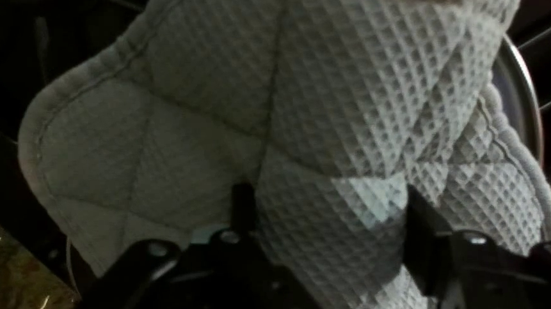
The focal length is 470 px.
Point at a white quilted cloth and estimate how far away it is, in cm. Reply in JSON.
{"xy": [292, 76], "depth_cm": 13.6}
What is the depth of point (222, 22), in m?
0.137
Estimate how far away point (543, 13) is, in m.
0.329
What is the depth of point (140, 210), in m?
0.178
